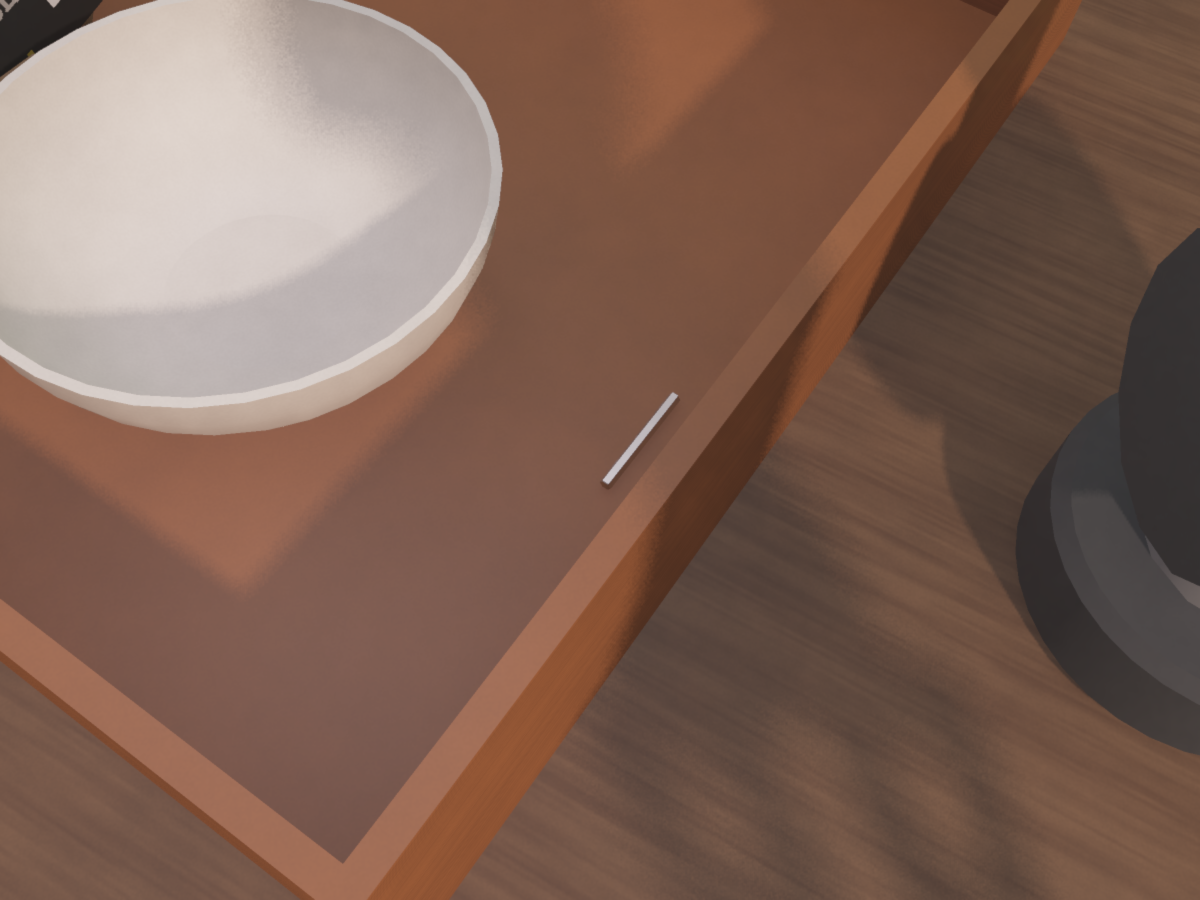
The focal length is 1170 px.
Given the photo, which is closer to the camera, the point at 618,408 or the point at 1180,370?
the point at 1180,370

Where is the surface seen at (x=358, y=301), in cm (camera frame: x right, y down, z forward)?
(-7.5, -4.6, 36.6)

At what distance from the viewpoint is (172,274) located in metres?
0.37

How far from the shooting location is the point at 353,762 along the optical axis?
29.7 centimetres

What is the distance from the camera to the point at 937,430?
1.173ft

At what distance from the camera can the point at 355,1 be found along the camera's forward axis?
0.44 m

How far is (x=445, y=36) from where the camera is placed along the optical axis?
434 mm

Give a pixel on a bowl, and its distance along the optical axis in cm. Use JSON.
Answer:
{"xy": [237, 210], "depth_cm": 38.2}

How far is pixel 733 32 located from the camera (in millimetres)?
440

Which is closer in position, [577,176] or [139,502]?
[139,502]

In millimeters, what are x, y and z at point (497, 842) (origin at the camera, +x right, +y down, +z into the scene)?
(-25, 98, 292)

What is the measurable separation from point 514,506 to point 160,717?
10.9cm

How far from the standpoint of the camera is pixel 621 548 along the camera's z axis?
25.1 cm

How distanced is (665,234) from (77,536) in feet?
0.67

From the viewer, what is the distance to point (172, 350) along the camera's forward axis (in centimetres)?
35.3

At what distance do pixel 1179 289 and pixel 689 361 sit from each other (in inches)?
5.68

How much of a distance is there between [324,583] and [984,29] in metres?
0.32

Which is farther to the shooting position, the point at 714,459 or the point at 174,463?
the point at 174,463
